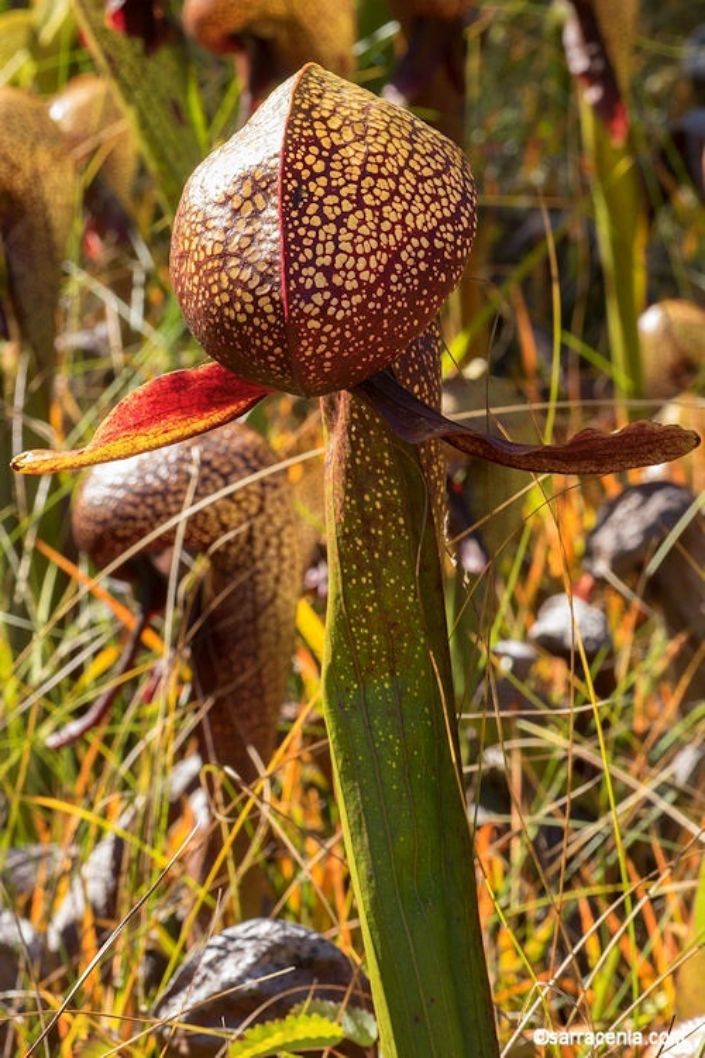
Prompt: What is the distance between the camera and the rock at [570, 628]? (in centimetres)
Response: 81.9 centimetres.

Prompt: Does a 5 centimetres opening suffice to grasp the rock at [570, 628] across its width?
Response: Yep.

